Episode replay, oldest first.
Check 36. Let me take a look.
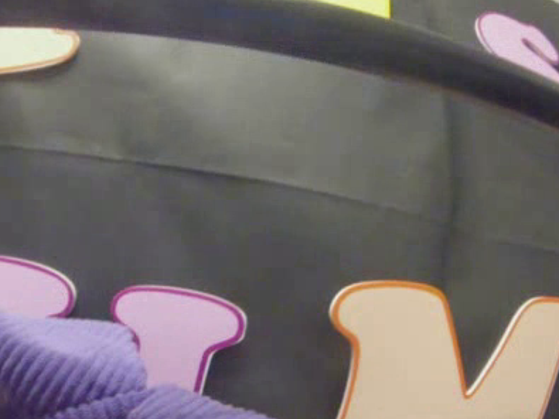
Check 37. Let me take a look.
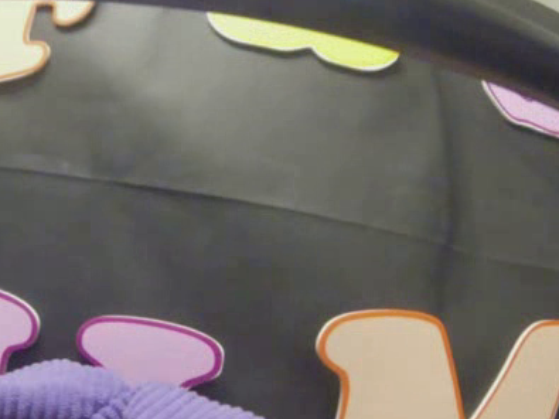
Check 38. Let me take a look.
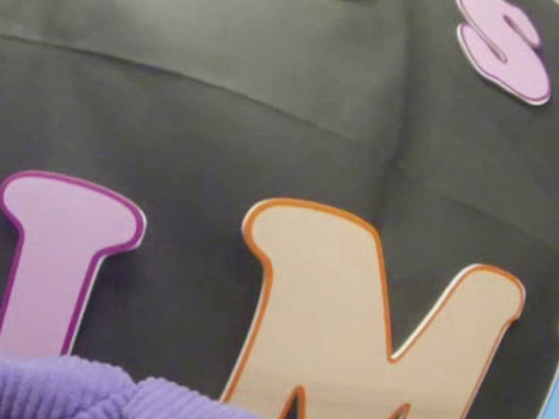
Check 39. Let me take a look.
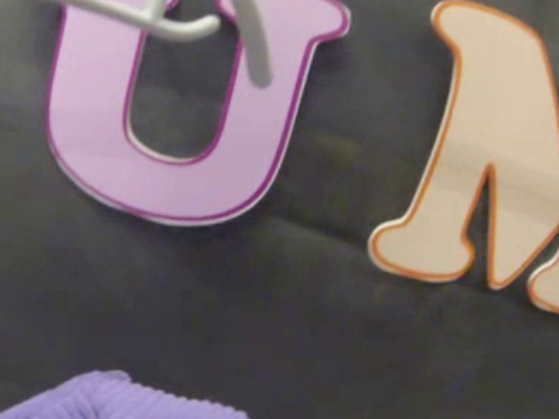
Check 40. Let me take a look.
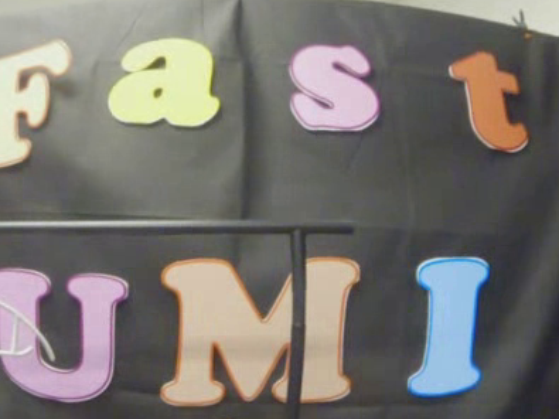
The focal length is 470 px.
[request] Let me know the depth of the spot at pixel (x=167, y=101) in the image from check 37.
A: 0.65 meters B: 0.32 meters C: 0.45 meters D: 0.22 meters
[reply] C
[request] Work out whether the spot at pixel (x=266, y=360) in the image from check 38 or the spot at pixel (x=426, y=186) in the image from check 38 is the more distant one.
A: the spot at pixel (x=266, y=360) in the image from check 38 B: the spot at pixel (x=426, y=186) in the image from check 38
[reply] B
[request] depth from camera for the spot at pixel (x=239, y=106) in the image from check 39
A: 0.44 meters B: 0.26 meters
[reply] A
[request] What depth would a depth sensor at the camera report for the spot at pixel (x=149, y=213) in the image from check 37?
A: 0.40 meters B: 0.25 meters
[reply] A
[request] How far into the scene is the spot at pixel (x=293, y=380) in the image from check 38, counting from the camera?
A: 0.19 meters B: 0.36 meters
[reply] B
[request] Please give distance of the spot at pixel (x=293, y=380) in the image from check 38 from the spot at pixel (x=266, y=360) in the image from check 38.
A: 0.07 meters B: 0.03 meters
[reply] B
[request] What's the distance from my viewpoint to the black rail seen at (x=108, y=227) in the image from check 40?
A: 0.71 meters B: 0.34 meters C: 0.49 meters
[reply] C
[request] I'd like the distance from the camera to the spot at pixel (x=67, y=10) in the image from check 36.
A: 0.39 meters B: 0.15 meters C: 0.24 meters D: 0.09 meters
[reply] D
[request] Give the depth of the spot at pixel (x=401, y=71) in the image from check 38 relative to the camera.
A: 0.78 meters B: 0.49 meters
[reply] B
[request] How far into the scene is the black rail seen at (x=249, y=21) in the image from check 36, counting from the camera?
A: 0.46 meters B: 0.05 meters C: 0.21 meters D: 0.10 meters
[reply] D
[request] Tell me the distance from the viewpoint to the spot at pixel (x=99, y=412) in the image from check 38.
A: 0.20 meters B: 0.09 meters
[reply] B
